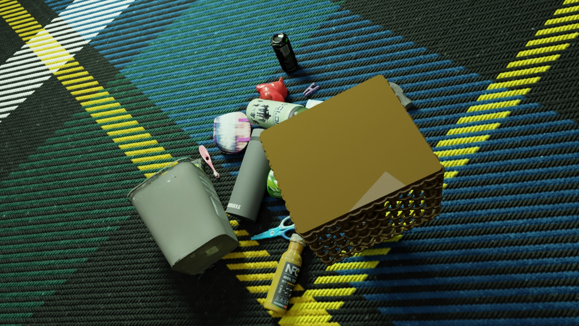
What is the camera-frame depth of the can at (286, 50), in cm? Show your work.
Opposite edges: (276, 33), (293, 71)
True span across the view ~ 12.5 cm
Span in the image = sqrt((293 - 276)**2 + (71 - 33)**2) = 42 px
Focal length ~ 420 px
Depth = focal length * true span / span in the image = 420 * 12.5 / 42 = 125.0 cm
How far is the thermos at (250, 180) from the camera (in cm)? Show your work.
Opposite edges: (263, 129), (235, 216)
True span across the view ~ 24.5 cm
Span in the image = sqrt((263 - 235)**2 + (216 - 129)**2) = 91 px
Depth = focal length * true span / span in the image = 420 * 24.5 / 91 = 113.1 cm
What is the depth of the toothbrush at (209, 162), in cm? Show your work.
Opposite edges: (200, 145), (218, 178)
True span across the view ~ 11.1 cm
Span in the image = sqrt((218 - 200)**2 + (178 - 145)**2) = 38 px
Depth = focal length * true span / span in the image = 420 * 11.1 / 38 = 122.7 cm
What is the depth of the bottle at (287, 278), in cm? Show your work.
Opposite edges: (299, 236), (273, 311)
True span across the view ~ 19.1 cm
Span in the image = sqrt((299 - 273)**2 + (311 - 236)**2) = 79 px
Depth = focal length * true span / span in the image = 420 * 19.1 / 79 = 101.5 cm
